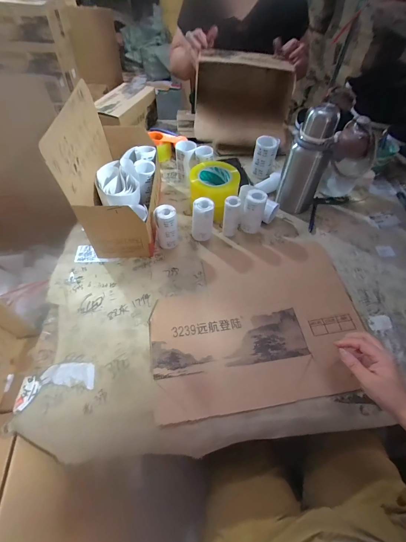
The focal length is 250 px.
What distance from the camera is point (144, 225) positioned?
507 millimetres

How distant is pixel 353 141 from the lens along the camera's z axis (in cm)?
61.0

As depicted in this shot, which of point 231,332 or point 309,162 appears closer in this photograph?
point 231,332

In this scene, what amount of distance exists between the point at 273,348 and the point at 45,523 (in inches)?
17.98

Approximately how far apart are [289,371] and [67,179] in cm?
53.1

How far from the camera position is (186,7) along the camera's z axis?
37.98 inches

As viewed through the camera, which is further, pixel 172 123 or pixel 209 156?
pixel 172 123

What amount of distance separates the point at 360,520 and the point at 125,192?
0.75m

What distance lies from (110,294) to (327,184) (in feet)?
2.29

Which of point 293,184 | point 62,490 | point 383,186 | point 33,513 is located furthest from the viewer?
point 383,186

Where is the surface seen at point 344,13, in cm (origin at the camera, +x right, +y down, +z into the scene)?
(82.3, -149.8, 146.0)

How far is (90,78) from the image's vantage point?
1412 mm

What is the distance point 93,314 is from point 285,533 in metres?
0.50

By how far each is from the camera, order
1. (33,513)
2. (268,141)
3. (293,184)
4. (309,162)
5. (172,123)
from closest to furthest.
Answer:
1. (33,513)
2. (309,162)
3. (293,184)
4. (268,141)
5. (172,123)

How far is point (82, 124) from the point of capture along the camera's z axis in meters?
0.51

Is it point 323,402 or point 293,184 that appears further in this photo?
point 293,184

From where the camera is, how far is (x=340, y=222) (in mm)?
686

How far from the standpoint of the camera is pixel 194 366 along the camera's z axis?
45.3cm

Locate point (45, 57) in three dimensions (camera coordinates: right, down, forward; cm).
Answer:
(-72.0, -97.6, 114.5)

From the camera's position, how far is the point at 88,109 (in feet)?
1.80

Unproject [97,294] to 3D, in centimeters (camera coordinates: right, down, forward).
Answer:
(-22.2, 4.9, 52.5)

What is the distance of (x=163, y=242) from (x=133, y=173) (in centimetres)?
18.2

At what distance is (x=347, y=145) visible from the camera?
62.6 cm
